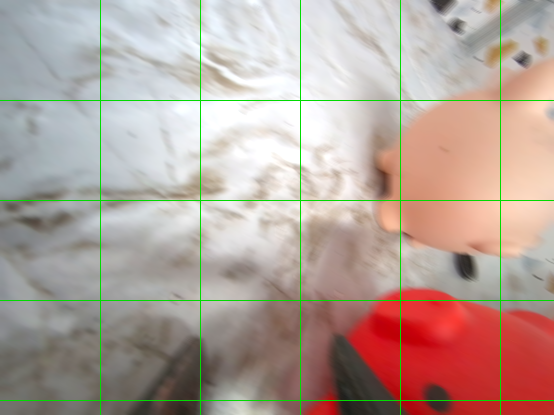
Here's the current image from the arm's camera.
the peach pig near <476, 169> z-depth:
14.8 cm
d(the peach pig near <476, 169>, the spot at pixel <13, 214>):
22.1 cm
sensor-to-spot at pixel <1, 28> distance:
8.1 cm
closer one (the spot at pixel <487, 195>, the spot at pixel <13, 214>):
the spot at pixel <13, 214>
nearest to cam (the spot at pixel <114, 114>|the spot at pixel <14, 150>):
the spot at pixel <14, 150>
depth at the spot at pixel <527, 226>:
14.5 cm
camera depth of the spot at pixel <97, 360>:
7.6 cm
